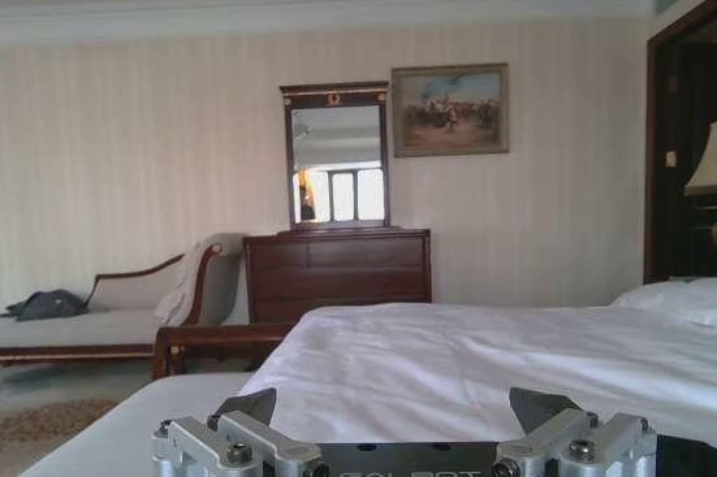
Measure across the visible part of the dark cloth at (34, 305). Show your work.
True size: about 50.7 cm
Edge pixels: (7, 308), (84, 301)
Size in the image = sqrt((84 - 7)^2 + (308 - 301)^2) = 77 px
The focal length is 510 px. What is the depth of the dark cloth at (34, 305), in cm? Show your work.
Distance = focal length * true size / size in the image = 510 * 50.7 / 77 = 335.8 cm
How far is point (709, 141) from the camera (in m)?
2.35
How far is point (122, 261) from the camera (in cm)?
369.1
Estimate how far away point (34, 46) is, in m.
3.56
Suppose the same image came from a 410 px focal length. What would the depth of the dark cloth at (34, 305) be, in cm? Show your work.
Distance = focal length * true size / size in the image = 410 * 50.7 / 77 = 270.0 cm
